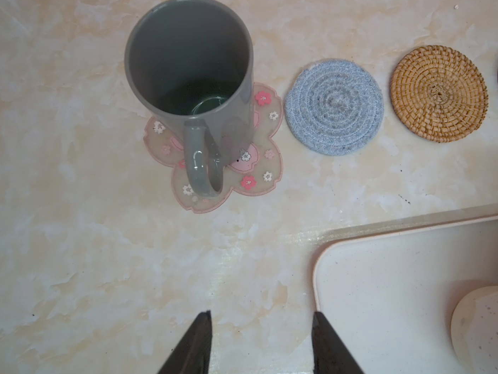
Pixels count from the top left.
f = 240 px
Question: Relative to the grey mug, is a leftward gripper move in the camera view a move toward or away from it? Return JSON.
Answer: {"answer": "toward"}

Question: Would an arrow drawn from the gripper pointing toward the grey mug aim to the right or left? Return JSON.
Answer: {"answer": "left"}

